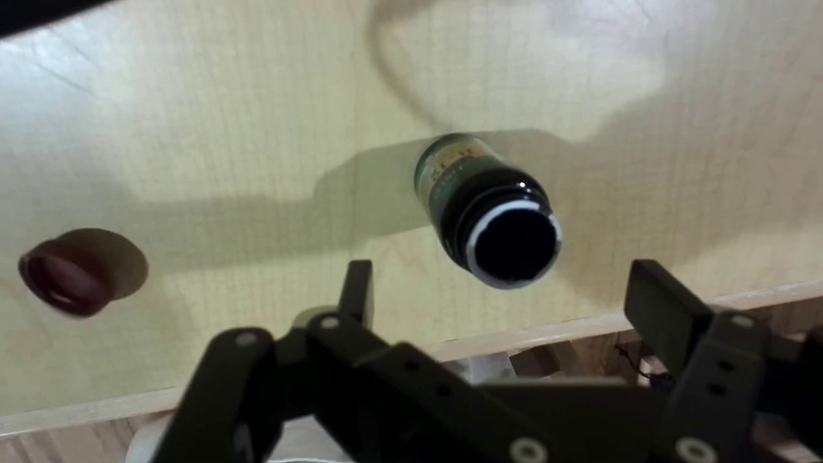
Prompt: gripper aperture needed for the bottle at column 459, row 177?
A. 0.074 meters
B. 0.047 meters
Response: B

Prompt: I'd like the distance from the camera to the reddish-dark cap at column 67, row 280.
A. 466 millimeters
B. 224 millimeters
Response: B

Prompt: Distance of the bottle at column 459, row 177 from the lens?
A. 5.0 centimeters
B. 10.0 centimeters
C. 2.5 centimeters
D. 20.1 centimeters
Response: D

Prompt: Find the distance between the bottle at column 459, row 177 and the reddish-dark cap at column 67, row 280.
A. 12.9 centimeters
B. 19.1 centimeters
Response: B

